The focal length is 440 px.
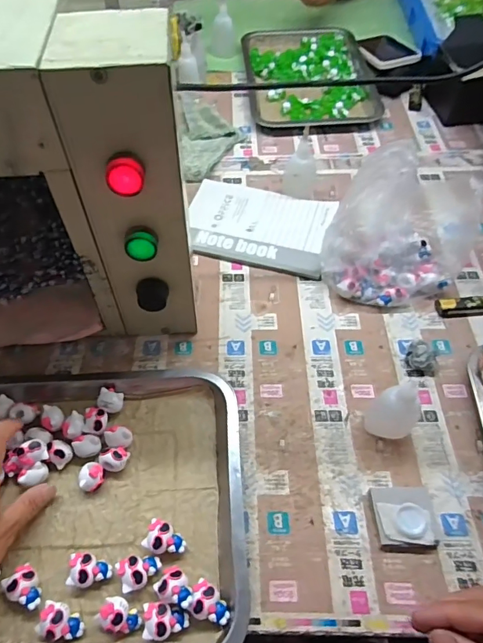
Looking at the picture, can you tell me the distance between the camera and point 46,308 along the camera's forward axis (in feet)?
1.65

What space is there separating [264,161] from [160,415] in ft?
1.41

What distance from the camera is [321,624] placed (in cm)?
33.2

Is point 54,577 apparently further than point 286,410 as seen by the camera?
No

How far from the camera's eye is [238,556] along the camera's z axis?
1.123 feet

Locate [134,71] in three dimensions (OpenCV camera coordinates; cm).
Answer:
(-6.7, -15.2, 28.7)

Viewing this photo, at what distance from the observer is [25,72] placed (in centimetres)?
28.3

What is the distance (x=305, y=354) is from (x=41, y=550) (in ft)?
1.06

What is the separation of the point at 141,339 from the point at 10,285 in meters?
0.17

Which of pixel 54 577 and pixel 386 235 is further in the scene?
pixel 386 235

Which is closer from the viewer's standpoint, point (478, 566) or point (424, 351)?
point (478, 566)

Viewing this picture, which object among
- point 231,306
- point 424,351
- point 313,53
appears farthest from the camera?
point 313,53

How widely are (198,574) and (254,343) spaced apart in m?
0.25

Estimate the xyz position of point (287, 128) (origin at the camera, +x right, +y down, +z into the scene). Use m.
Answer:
(0.070, -0.299, 0.740)

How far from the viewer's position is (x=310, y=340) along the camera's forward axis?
504 millimetres

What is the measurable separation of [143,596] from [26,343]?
0.978 ft

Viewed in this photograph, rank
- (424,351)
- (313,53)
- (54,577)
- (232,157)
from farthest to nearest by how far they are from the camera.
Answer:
(313,53), (232,157), (424,351), (54,577)

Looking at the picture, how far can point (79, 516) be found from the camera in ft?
1.22

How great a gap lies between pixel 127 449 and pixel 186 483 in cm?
6.7

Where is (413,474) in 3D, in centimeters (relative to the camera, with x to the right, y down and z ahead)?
(16.1, 14.5, 41.3)

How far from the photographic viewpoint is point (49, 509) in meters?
0.38

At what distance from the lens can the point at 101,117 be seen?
30.8 centimetres

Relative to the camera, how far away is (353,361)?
48.9cm
